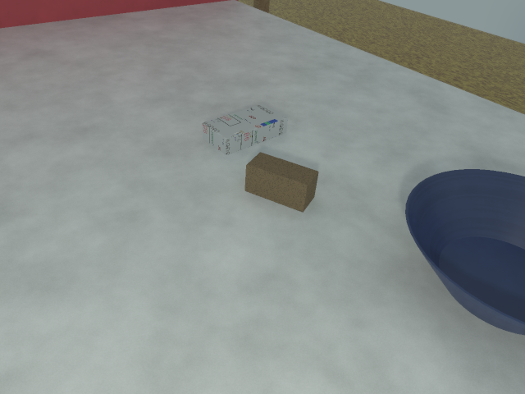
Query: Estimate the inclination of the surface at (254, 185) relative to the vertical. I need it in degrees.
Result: 0
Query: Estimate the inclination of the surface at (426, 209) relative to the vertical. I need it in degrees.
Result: 39
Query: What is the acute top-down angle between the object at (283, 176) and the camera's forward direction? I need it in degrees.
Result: 65
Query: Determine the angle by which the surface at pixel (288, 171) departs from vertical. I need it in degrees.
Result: 90
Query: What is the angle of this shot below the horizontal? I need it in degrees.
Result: 37
